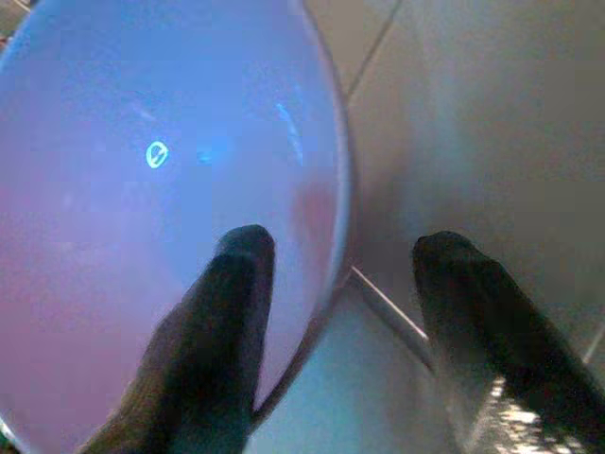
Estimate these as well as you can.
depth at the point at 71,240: 0.160 meters.
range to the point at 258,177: 0.136 meters.
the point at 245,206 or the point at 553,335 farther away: The point at 245,206.
